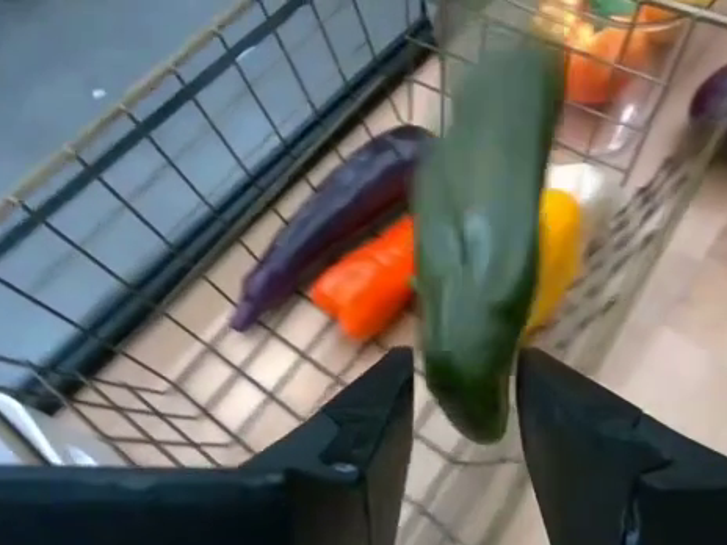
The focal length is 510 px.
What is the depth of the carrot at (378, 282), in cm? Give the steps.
Physical size ≈ 4.3 cm
Opposite edges: (355, 251), (400, 311)
Size in the image = √((400 − 355)² + (311 − 251)²) = 75 px
Distance from the camera = focal length × physical size ÷ size in the image = 510 × 4.3 ÷ 75 = 29.2 cm
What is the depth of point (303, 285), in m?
0.310
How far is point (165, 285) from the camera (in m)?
0.310
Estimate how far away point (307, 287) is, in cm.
31.0
